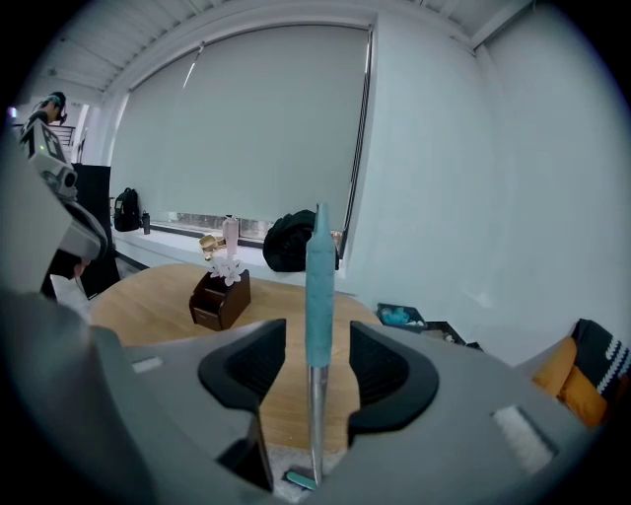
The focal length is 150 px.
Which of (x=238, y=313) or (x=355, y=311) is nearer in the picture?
(x=238, y=313)

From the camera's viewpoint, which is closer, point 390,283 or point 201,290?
point 201,290

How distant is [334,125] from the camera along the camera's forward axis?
825 millimetres

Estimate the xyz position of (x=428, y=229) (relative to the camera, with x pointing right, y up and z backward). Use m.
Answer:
(0.634, 0.123, -0.741)

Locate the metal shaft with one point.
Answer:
(315, 415)

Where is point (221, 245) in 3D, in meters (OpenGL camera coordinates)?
(-0.743, 0.043, -1.025)

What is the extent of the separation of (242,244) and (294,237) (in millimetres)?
623

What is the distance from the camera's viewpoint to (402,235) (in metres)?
0.76

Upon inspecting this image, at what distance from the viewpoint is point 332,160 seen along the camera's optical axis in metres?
0.90

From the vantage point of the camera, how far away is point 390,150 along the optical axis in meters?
0.65

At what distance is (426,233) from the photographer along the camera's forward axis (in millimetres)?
748

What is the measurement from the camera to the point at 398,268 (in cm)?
81.7

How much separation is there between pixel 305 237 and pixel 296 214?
16.3 centimetres

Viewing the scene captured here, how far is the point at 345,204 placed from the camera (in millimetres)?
984

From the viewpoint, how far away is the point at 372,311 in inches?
35.71

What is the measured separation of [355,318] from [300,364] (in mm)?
235

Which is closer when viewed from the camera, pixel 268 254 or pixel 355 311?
pixel 355 311

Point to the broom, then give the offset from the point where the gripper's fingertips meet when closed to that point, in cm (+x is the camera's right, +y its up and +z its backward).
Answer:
(319, 286), offset (0.8, 2.8, 0.4)

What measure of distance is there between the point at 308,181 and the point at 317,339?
99.1 cm
